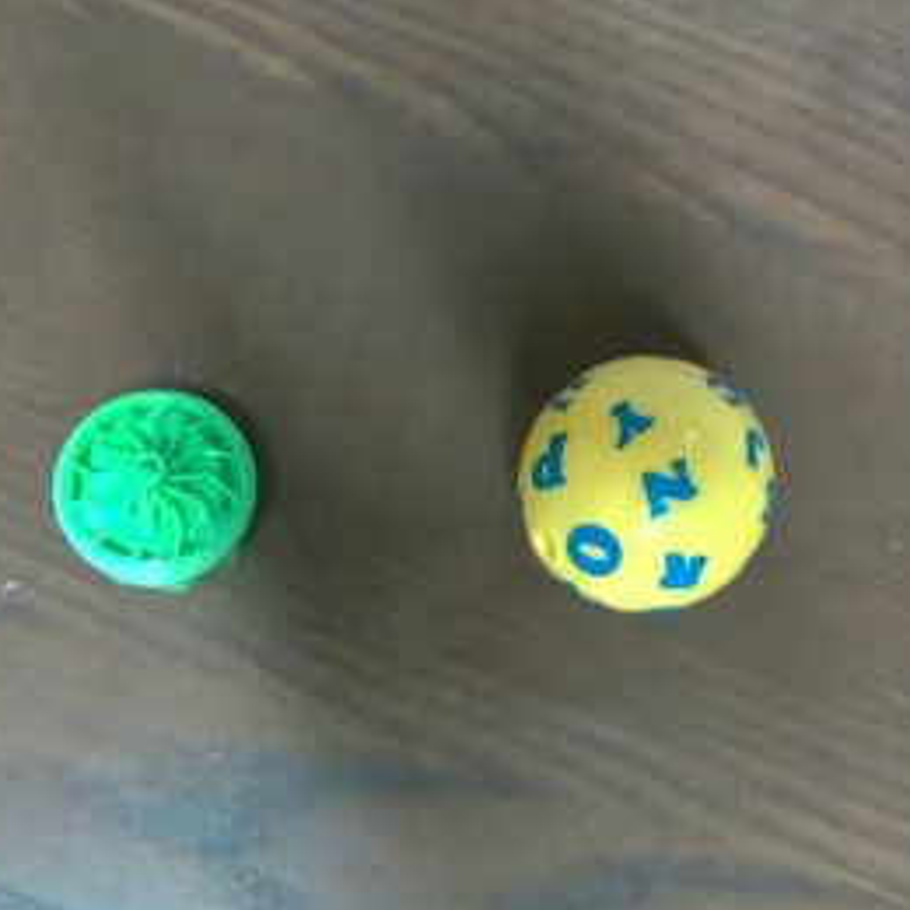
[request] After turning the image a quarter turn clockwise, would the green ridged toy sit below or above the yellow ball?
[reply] Above.
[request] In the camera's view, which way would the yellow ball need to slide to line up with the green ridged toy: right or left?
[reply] Left.
